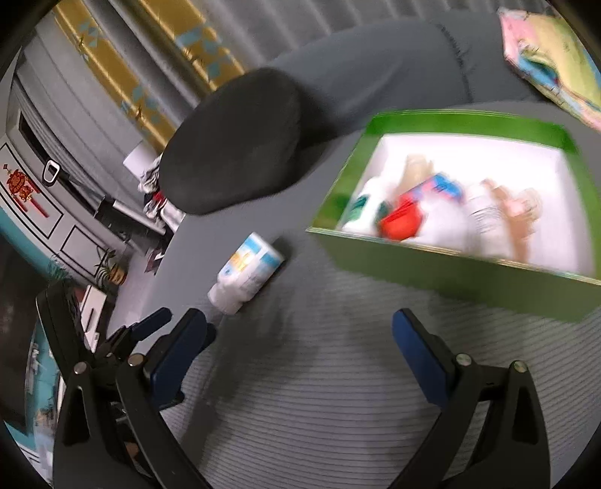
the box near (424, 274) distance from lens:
160 mm
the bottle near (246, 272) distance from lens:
252 mm
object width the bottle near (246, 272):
50 mm
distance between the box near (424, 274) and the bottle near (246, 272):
182 mm
